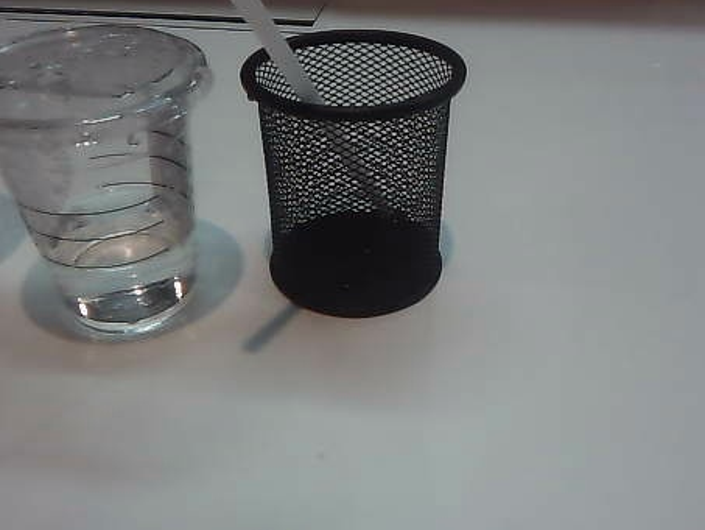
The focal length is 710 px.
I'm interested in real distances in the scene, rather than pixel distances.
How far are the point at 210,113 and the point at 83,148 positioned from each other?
253 mm

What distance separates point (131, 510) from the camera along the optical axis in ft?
0.77

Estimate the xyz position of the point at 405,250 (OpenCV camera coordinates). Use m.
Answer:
(0.023, -0.006, 0.311)

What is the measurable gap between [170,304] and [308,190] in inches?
3.18

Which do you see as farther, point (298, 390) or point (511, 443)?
point (298, 390)

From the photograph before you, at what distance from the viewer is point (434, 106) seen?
0.890 feet

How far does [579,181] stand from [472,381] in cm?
17.8

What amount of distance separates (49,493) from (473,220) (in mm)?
240

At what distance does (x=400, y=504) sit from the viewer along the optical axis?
23.6 cm

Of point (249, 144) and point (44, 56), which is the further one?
point (249, 144)

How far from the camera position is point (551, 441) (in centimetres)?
25.8

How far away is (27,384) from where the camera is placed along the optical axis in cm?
28.2

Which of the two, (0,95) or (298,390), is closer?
(0,95)

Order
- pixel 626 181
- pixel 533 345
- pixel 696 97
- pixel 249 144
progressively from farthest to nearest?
pixel 696 97
pixel 249 144
pixel 626 181
pixel 533 345

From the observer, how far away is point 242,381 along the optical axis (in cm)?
28.3

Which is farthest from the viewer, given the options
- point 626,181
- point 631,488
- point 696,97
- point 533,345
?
point 696,97

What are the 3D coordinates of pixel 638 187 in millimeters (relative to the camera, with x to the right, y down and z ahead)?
(161, -43, 403)

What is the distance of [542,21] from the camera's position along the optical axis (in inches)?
24.99

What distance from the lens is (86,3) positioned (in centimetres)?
68.8

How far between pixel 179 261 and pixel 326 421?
94 millimetres

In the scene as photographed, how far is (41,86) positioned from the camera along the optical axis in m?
0.25

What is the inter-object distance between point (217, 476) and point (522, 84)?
384 mm

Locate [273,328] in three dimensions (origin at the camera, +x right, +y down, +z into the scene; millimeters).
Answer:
(-35, 28, 309)
